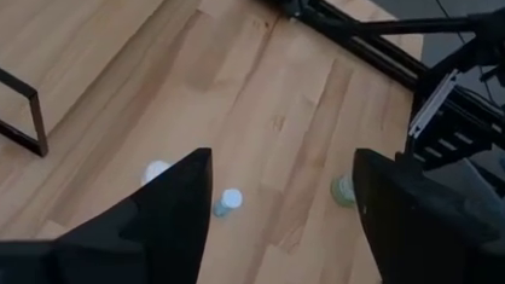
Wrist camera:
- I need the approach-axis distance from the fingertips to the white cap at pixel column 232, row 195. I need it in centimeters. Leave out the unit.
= 34.1
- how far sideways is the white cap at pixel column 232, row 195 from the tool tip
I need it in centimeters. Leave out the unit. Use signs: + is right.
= -3.7
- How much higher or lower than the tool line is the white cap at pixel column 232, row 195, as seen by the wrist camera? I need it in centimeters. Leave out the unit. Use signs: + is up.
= -23.3
